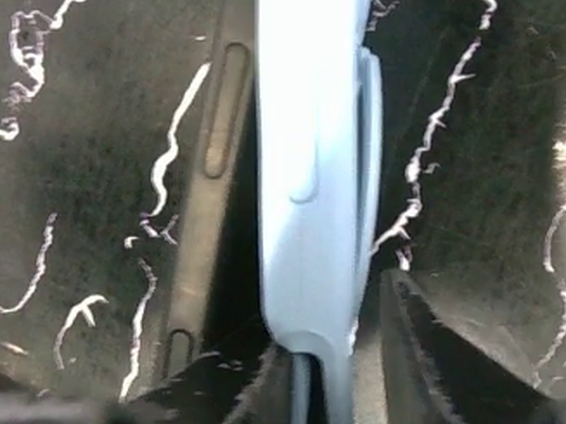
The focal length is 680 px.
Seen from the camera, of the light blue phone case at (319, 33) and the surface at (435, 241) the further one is the surface at (435, 241).
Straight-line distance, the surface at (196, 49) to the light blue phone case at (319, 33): 7.4 cm.
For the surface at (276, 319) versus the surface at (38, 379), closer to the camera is the surface at (276, 319).
